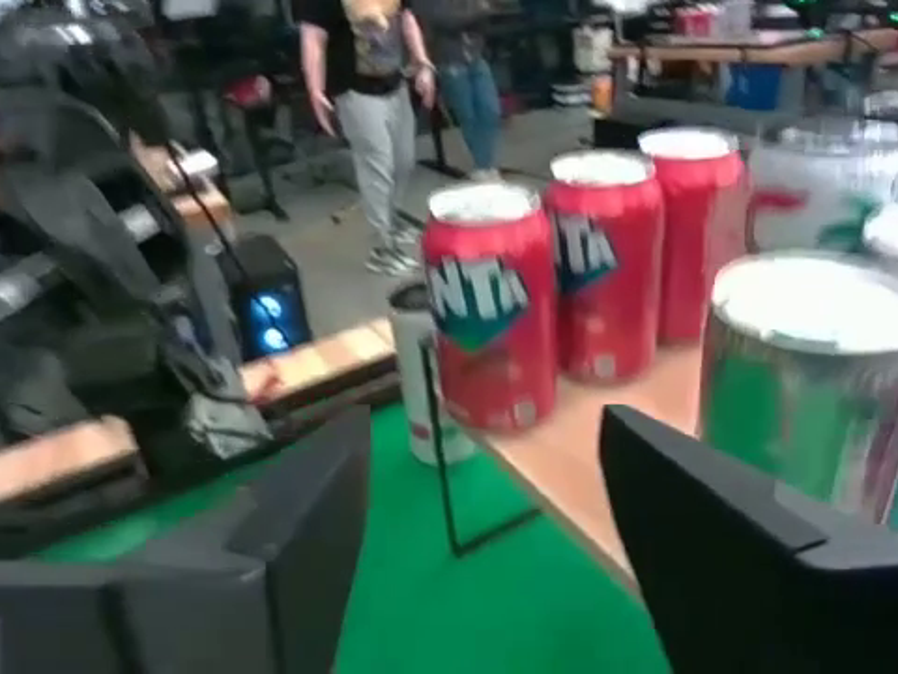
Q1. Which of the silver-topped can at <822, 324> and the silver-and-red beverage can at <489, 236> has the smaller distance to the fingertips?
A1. the silver-topped can

